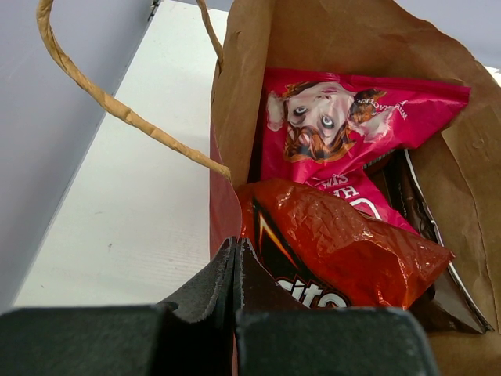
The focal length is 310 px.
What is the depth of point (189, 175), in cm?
43.4
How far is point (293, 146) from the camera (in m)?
0.244
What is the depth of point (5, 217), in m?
0.366
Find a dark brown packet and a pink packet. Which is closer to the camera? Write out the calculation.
Dark brown packet: at (446, 307), depth ~ 21.6 cm
Pink packet: at (331, 123), depth ~ 24.8 cm
Comparison: 21.6 < 24.8
Answer: dark brown packet
